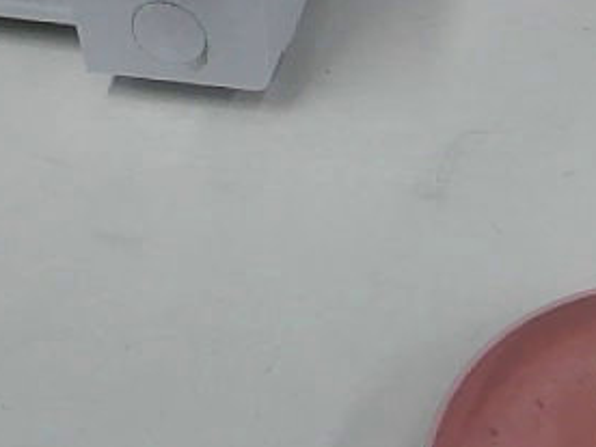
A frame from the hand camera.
Distance of the spot at pixel x=575, y=288 from the lens? -> 457 mm
Distance of the spot at pixel x=320, y=309 from the lens? -> 456 mm
Distance of the spot at pixel x=210, y=357 from the lens? -> 442 mm
Distance of the spot at pixel x=335, y=9 from the lens? -> 604 mm
Distance of the spot at pixel x=495, y=398 from the lens? -> 398 mm
Distance of the spot at pixel x=147, y=191 from the lens? -> 512 mm
